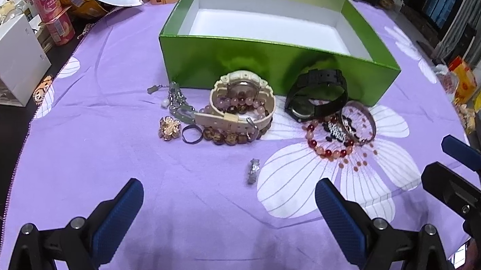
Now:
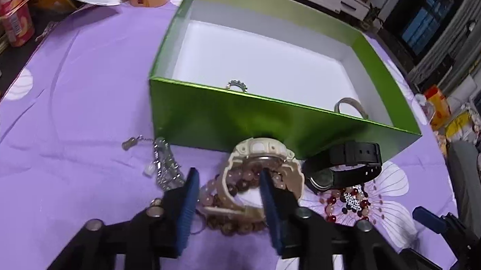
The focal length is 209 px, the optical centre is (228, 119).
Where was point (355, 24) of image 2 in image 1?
[376, 3]
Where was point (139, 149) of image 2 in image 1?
[159, 93]
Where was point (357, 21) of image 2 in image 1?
[377, 0]
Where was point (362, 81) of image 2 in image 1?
[351, 39]
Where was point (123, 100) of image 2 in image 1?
[149, 65]
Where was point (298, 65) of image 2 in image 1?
[289, 31]
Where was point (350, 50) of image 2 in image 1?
[340, 15]
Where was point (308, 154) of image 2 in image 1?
[287, 89]
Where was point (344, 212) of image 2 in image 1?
[328, 140]
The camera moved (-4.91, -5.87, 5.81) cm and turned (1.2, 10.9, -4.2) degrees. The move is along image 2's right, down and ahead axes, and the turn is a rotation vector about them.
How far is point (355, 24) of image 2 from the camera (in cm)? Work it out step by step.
Match in image 1: (376, 3)
Lens distortion: too large to triangulate
Depth ≈ 193.2 cm
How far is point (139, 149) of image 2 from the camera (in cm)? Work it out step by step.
Match in image 1: (159, 93)
Lens distortion: too large to triangulate
Depth ≈ 15.7 cm
